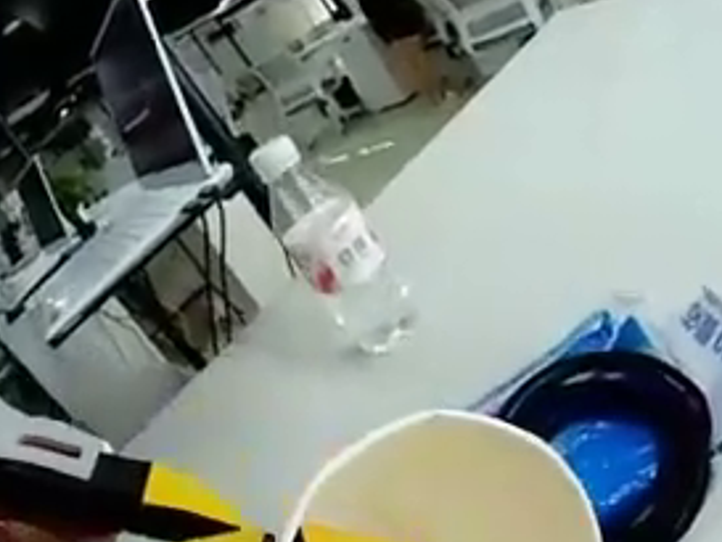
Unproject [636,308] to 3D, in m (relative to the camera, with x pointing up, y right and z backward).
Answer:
(-0.022, 0.174, -0.321)

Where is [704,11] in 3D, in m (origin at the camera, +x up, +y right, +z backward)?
(0.371, 0.522, -0.642)

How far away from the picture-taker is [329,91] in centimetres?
466.2

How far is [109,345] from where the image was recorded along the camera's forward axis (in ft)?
4.966

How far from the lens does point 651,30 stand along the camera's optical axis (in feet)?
2.288

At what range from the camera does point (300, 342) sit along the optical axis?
0.511 m

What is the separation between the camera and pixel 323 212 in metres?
0.380

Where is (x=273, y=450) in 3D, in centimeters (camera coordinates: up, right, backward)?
(-13.4, -6.2, -39.5)

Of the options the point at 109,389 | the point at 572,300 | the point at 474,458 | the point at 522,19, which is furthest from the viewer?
the point at 522,19

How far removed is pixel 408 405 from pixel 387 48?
4.018 m

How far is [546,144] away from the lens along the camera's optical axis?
22.98 inches

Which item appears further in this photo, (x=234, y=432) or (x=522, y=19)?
(x=522, y=19)

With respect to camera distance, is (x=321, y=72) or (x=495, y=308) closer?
(x=495, y=308)

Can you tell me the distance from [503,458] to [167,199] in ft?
1.928

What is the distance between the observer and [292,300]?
598 mm

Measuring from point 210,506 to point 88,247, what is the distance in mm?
683

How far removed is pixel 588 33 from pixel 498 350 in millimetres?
722

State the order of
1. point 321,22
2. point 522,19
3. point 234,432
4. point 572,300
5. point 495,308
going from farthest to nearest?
point 321,22, point 522,19, point 234,432, point 495,308, point 572,300

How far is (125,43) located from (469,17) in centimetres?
263.3

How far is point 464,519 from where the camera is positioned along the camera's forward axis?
12.3 centimetres

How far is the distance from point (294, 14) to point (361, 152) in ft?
6.724

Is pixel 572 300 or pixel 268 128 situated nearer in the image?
pixel 572 300

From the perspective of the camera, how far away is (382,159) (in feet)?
11.754
